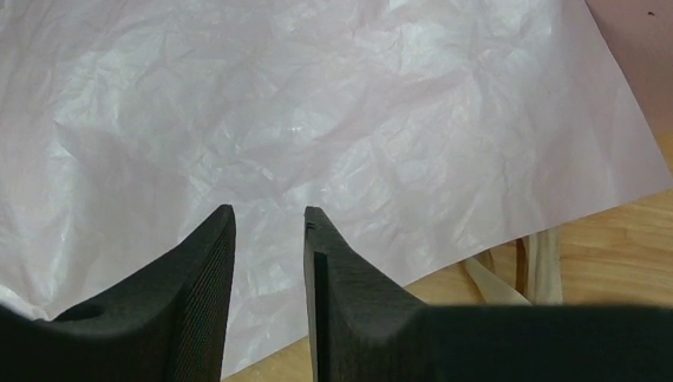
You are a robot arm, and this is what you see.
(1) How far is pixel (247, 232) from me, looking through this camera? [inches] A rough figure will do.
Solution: I'd say 9 inches.
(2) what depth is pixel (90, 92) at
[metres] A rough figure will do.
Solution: The camera is 0.23 metres from pixel (90, 92).
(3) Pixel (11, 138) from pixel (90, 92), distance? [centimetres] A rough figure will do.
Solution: The distance is about 4 centimetres.
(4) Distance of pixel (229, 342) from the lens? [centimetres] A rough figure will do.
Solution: It's roughly 23 centimetres from the lens.
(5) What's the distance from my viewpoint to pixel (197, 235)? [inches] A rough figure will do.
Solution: I'd say 5 inches.
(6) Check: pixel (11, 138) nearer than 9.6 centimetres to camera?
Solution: No.
